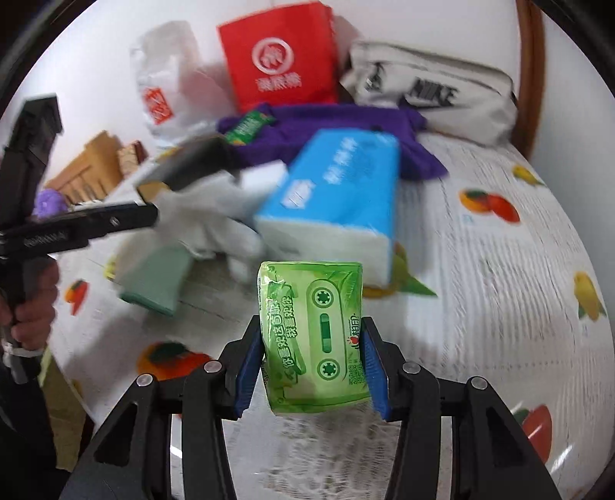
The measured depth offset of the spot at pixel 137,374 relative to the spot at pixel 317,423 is 2.5 cm.
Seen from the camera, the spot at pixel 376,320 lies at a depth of 15.2 cm.
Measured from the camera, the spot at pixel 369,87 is 34.8 cm away.
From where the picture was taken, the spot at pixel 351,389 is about 9.2 cm away.
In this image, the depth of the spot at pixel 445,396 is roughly 6.3 cm.
